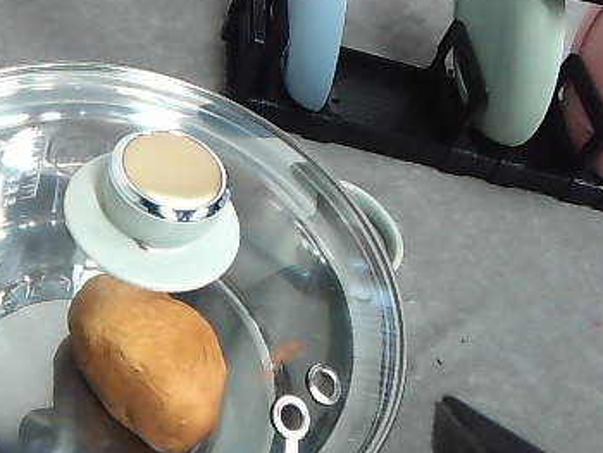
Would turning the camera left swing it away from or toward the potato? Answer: Toward.
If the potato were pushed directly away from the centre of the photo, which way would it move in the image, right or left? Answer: Left.
